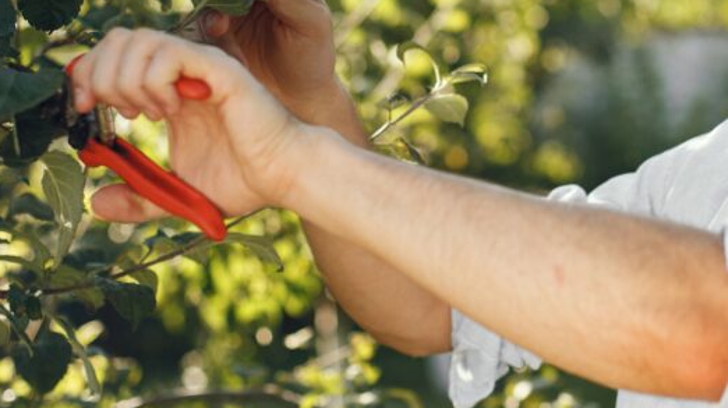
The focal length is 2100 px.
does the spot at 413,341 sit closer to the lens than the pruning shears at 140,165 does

no

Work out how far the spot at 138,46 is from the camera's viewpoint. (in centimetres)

122.0

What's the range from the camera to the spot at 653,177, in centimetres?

164.0

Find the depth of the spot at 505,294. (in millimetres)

1205

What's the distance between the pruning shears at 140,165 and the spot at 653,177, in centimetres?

50.6

